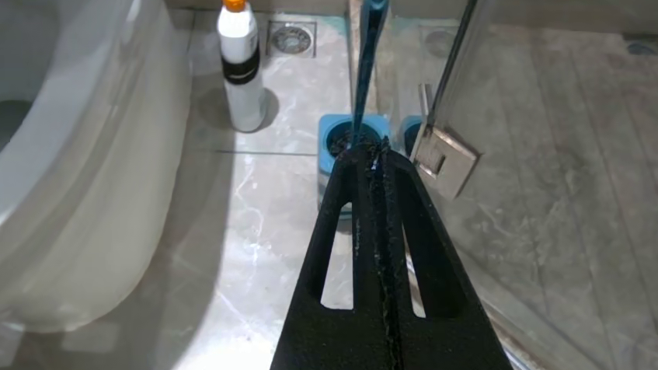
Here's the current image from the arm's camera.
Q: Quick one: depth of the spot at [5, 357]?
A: Somewhere near 0.65 meters.
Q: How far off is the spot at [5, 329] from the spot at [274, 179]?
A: roughly 0.43 meters
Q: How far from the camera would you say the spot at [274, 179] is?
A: Estimated at 0.81 meters.
